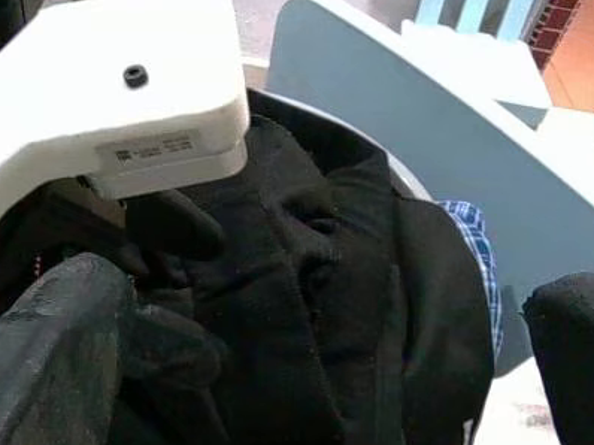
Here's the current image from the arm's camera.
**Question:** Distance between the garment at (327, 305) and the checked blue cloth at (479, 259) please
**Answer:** Roughly 122 mm.

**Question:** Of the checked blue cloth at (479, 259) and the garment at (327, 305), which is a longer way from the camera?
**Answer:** The checked blue cloth.

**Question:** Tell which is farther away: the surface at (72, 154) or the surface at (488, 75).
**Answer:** The surface at (488, 75).

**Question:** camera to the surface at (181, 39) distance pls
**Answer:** Roughly 143 mm.

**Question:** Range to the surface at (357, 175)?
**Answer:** Roughly 375 mm.

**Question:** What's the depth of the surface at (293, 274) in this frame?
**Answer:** Roughly 256 mm.

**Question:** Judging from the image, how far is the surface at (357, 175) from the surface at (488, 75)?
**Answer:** Roughly 897 mm.

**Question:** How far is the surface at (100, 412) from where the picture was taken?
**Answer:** Roughly 85 mm.

